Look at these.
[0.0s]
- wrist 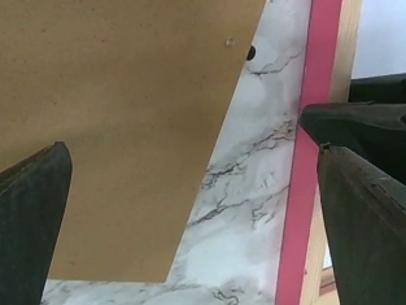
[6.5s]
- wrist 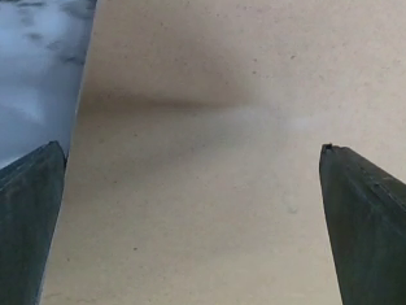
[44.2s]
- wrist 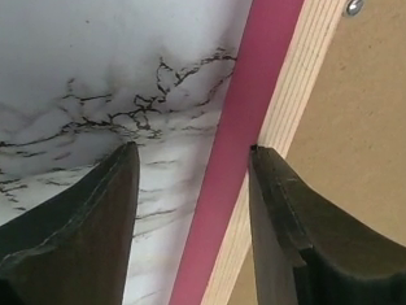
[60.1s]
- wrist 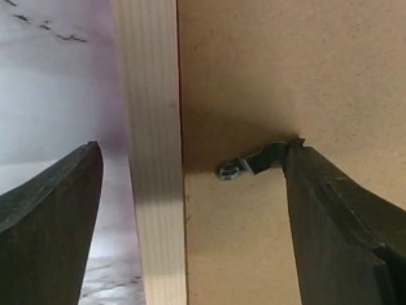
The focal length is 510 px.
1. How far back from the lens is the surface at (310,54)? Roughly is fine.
around 14 centimetres
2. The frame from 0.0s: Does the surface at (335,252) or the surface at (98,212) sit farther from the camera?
the surface at (98,212)
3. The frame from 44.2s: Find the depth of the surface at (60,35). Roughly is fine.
around 12 centimetres
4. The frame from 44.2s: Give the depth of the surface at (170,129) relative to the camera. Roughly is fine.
around 16 centimetres
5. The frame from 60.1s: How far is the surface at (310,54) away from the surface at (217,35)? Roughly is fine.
around 3 centimetres
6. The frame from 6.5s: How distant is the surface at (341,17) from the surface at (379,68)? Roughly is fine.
around 3 centimetres
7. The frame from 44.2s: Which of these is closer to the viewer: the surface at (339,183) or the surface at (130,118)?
the surface at (130,118)
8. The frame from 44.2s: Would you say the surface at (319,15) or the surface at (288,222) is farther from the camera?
the surface at (319,15)
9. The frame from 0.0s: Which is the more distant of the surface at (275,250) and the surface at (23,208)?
the surface at (275,250)
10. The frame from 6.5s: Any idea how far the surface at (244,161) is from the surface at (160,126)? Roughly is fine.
around 4 centimetres
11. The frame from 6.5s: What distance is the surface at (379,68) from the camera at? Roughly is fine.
around 19 centimetres
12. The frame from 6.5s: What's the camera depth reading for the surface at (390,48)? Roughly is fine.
around 19 centimetres
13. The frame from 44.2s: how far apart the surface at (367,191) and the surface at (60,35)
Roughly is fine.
around 16 centimetres
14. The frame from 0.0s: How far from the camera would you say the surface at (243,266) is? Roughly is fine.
around 28 centimetres
